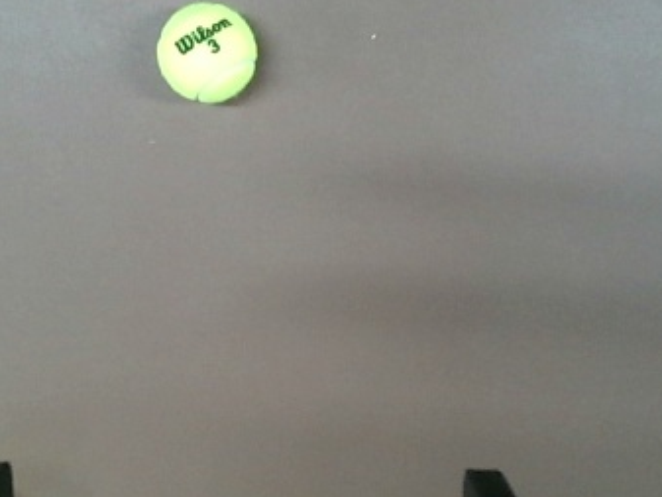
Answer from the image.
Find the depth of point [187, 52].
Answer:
Somewhere near 0.50 metres.
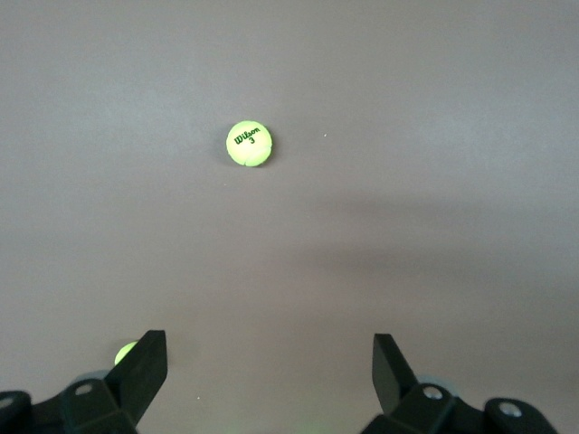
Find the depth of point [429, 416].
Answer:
Somewhere near 0.10 metres.
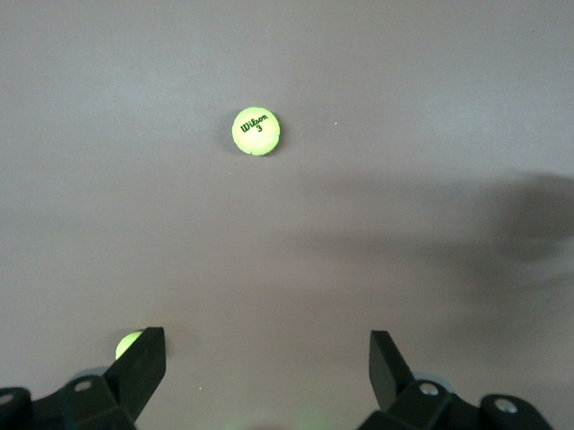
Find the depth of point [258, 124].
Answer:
Somewhere near 0.48 metres.
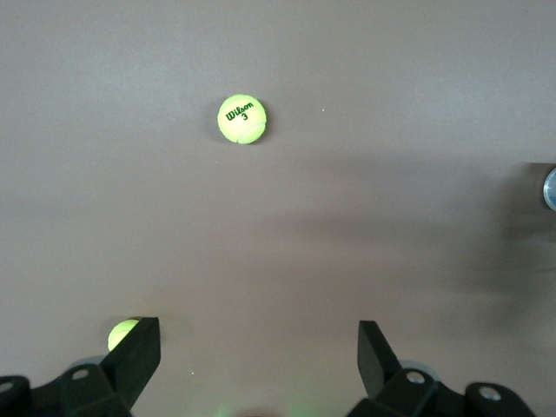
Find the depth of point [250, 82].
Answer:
Somewhere near 0.50 metres.
